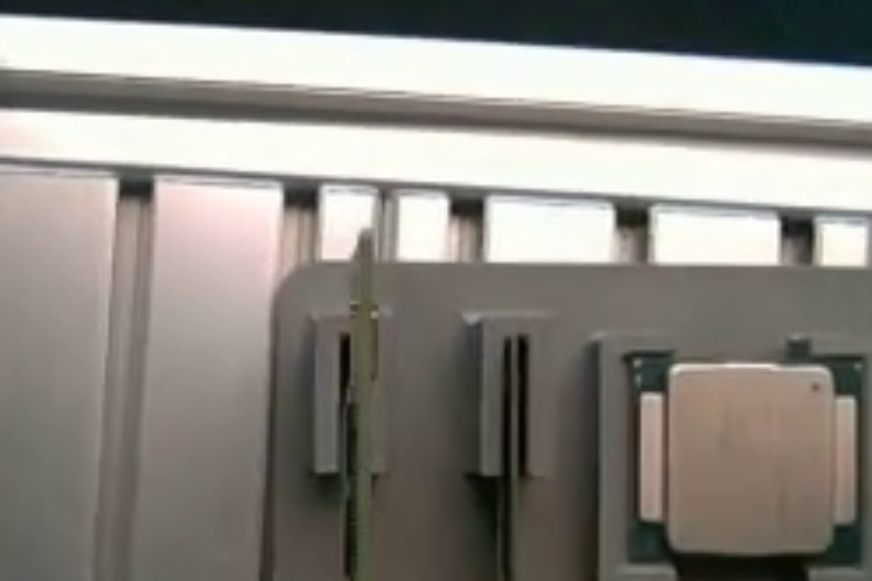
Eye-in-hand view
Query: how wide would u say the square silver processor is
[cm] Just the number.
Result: 3.9
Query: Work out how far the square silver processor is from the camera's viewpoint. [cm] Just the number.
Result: 30.8
